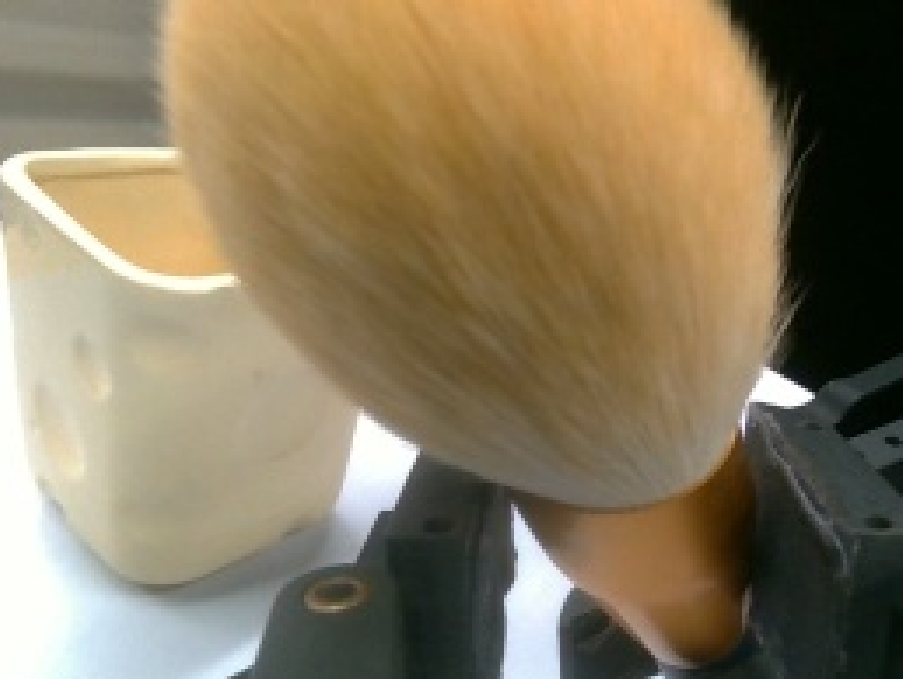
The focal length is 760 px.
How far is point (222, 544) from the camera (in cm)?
23.2
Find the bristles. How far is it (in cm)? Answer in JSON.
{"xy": [512, 225], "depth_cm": 5.3}
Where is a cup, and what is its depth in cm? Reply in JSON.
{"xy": [159, 421], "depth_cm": 19.3}
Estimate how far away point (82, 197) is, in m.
0.217
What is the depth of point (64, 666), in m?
0.205
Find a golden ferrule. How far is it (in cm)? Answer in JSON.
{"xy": [652, 561], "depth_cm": 10.1}
